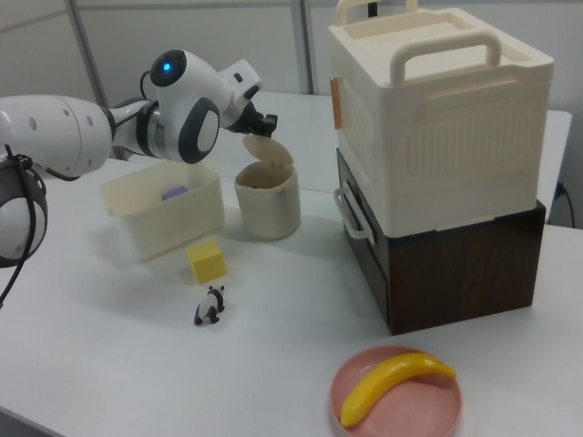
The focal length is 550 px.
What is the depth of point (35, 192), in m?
0.62
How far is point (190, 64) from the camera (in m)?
0.89
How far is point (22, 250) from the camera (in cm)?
59.9
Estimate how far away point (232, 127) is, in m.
1.06
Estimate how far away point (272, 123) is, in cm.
110.3
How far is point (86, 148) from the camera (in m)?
0.71
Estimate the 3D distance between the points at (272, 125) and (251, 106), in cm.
6.0
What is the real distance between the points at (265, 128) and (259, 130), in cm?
1.9
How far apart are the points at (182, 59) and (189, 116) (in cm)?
9.1
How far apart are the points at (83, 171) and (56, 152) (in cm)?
5.9
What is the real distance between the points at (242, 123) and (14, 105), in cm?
47.3
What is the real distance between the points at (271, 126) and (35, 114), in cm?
52.4
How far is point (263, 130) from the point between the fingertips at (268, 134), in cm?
5.0
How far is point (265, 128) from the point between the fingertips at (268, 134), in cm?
5.8
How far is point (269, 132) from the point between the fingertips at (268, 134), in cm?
6.0
